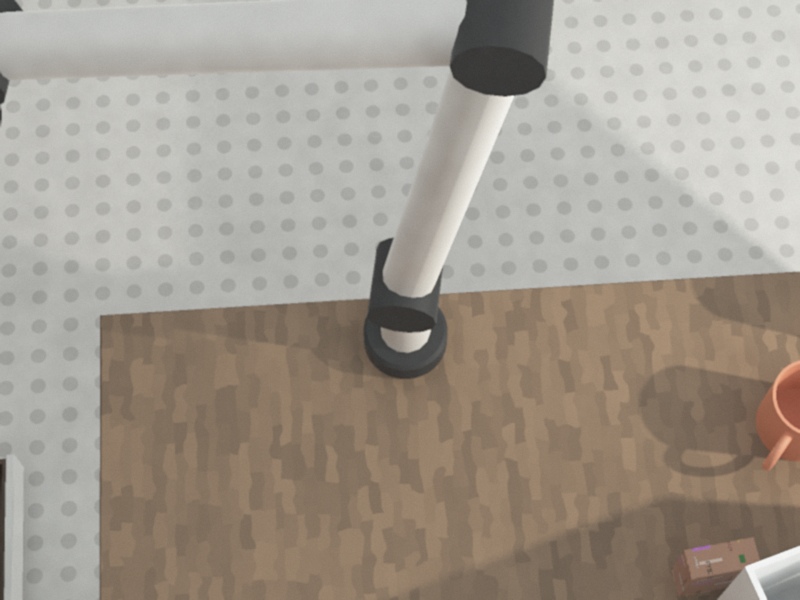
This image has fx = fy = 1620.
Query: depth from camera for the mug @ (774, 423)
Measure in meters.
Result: 1.66 meters
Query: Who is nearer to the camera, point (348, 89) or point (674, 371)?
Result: point (674, 371)
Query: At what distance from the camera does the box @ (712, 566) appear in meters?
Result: 1.58 meters
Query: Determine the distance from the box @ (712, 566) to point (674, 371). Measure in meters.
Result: 0.25 meters
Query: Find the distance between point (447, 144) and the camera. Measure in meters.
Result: 1.29 meters
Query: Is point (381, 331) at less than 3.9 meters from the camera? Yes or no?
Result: yes
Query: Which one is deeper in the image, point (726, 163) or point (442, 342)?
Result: point (726, 163)
